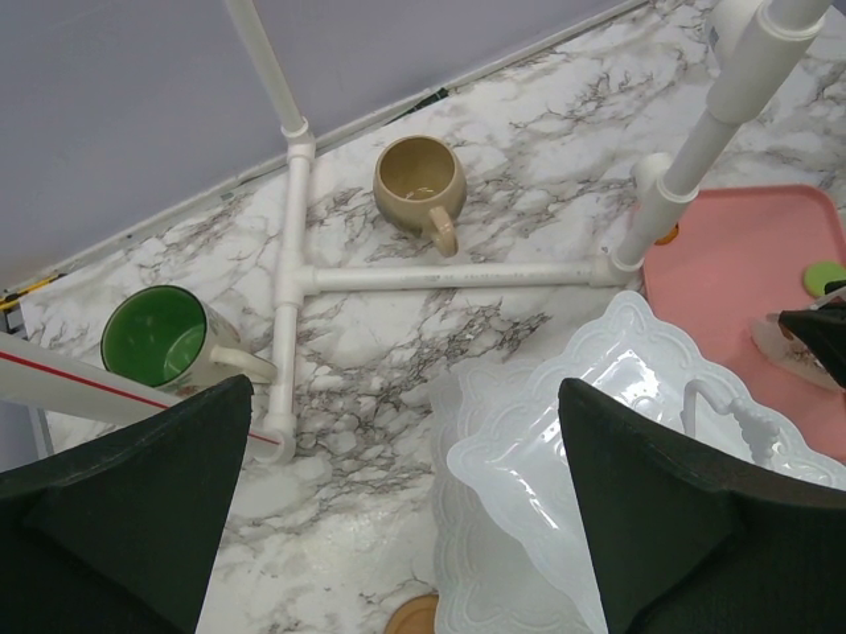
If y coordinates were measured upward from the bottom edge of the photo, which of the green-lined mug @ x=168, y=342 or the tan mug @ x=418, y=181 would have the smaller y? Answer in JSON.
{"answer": "the green-lined mug"}
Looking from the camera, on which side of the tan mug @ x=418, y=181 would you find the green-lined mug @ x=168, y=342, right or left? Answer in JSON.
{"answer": "left"}
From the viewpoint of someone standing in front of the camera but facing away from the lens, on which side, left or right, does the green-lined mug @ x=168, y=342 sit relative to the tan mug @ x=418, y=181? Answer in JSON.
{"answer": "left"}
